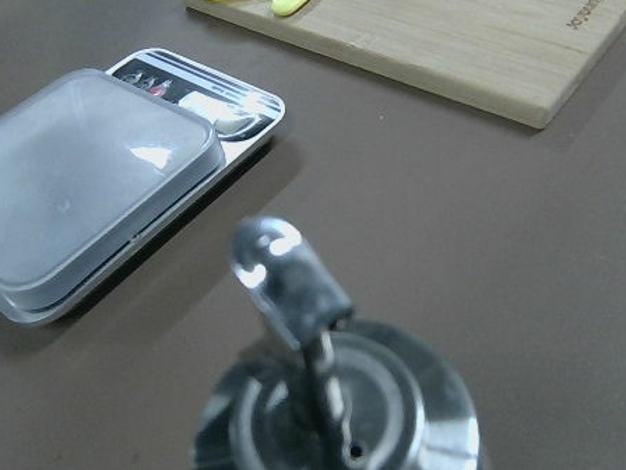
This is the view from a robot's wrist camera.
camera to pixel [593, 335] distance pls
Measure in mm.
296 millimeters
Please tell me the depth of pixel [611, 204] as seen from the camera. Measure in mm.
345 millimeters
Range to pixel [505, 88] (mm)?
397 millimeters
What's the distance from my viewpoint to pixel [24, 410] (mm)?
319 millimeters
Checking: how far is pixel [245, 416] from my camera right now (mm)?
114 millimeters
